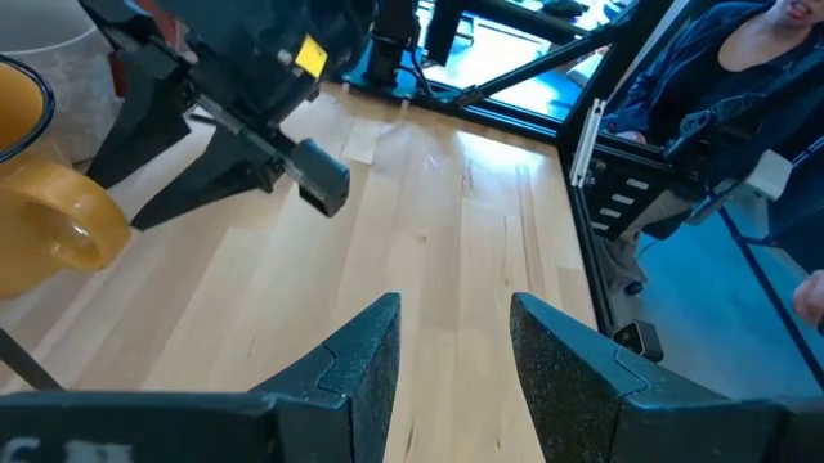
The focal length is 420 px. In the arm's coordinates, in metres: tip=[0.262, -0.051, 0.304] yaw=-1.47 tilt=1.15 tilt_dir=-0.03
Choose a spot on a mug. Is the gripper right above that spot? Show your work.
Mug: pixel (75, 219)
Going straight down, the gripper lands: below the picture
Gap right in the picture: about -0.158 m
Gap up in the picture: about 0.086 m
Picture right, in the arm's axes = (cos(yaw), sin(yaw)) = (cos(-1.47), sin(-1.47)) = (0.101, -0.995)
Picture up, in the arm's axes = (-sin(yaw), cos(yaw)) = (0.995, 0.101)
Move = gap right * picture right + gap up * picture up = -0.158 * (0.101, -0.995) + 0.086 * (0.995, 0.101) = (0.070, 0.166) m
New position = tip + move = (0.262, -0.051) + (0.070, 0.166) = (0.332, 0.115) m
Length of the move = sqrt(0.070^2 + 0.166^2) = 0.180 m
Lined up (within 0.02 m)? 0.180 >= 0.02, so no
